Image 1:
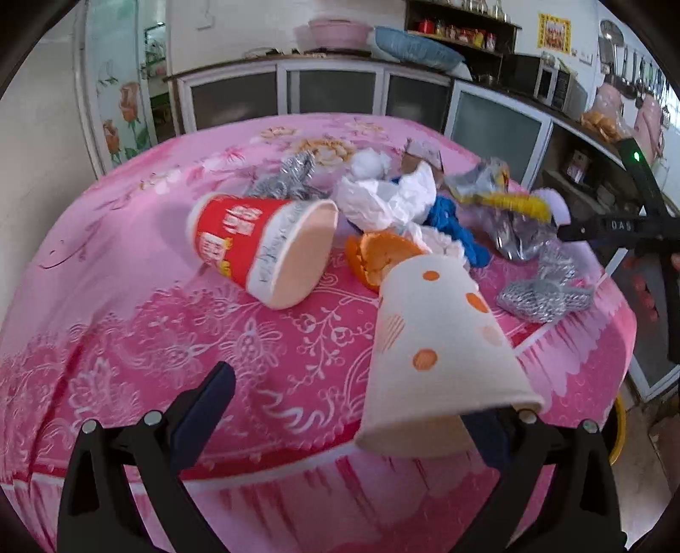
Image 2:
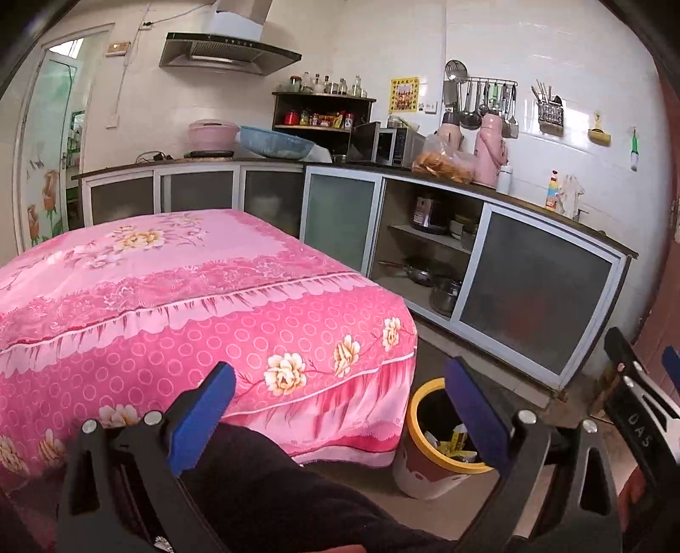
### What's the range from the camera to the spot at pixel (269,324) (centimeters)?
26.8 cm

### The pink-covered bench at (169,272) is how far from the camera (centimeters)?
34.0 cm

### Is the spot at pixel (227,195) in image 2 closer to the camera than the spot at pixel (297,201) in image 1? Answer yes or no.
no

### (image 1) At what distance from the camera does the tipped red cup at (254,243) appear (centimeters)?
13.5 cm

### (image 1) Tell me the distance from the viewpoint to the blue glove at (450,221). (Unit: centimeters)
18.0 cm

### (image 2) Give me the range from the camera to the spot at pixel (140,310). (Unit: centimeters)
23.0 cm

